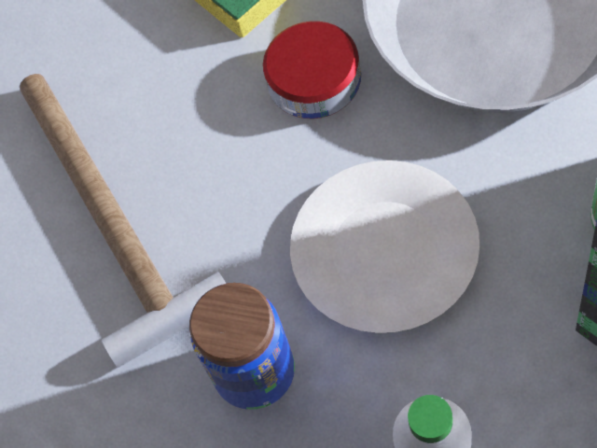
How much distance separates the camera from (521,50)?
3.687 ft

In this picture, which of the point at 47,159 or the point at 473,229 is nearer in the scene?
the point at 473,229

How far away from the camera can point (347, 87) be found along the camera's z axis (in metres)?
1.10

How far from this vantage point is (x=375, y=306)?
1030mm

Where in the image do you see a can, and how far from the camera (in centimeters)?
[312,69], 110.6 centimeters

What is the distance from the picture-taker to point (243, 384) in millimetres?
953

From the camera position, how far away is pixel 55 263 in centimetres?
109.4

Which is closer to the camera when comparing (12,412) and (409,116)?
(12,412)

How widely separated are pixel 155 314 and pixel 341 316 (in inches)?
5.97

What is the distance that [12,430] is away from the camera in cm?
103.2

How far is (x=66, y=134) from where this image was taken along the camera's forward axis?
112.0 centimetres

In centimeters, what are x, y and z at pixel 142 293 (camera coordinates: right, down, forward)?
(-12.9, 5.7, 104.6)

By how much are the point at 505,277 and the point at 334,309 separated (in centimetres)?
14.2

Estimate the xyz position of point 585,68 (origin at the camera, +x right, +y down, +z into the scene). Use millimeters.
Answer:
(250, -135, 1108)

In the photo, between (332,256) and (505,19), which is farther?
(505,19)

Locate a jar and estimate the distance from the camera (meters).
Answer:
(242, 345), 0.919 meters

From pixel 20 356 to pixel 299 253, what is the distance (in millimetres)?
248

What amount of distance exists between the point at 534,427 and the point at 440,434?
0.526 ft

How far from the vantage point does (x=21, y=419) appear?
1.04 metres
